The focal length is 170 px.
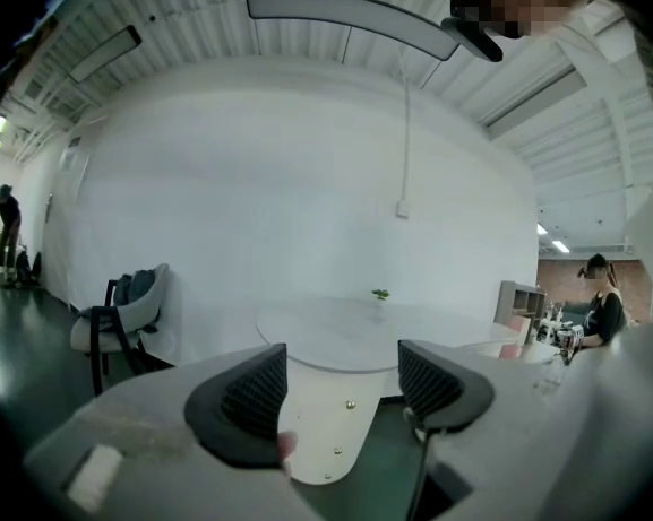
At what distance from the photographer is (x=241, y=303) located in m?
0.843

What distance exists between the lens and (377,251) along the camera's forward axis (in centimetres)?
90.5

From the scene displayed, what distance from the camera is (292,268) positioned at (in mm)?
865

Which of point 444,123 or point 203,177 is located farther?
point 444,123

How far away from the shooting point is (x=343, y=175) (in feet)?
2.897

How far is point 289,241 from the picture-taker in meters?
0.862

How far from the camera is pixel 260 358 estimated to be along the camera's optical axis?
9.0 centimetres

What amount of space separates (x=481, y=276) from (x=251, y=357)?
149.6cm

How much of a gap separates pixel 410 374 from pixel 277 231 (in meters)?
0.853

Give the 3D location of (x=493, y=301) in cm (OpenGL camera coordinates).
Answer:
(135.3, -34.4, -101.3)

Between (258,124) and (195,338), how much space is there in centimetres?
130.6

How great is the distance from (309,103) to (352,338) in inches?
51.28

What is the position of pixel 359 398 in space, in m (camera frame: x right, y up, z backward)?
(0.080, -0.362, -0.372)

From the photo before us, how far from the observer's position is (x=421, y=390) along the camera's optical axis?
2.97 inches

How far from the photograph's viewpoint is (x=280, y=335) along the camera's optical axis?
396 millimetres

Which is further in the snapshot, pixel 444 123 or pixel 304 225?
pixel 444 123

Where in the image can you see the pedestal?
(332, 433)
